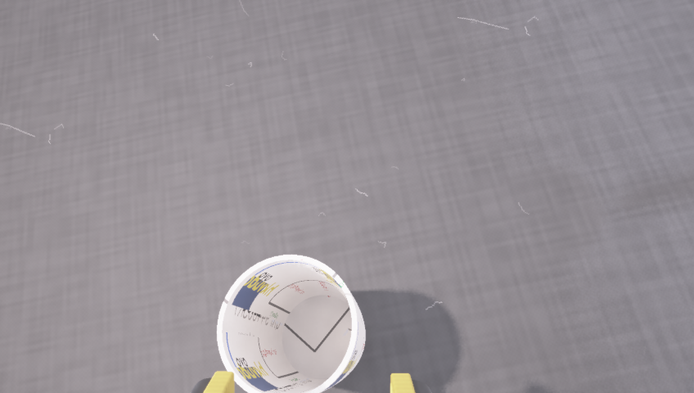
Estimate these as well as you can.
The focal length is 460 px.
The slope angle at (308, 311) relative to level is 0°.
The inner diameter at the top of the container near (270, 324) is 6 centimeters.
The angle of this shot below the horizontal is 70°.
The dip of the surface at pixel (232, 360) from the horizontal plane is 89°.
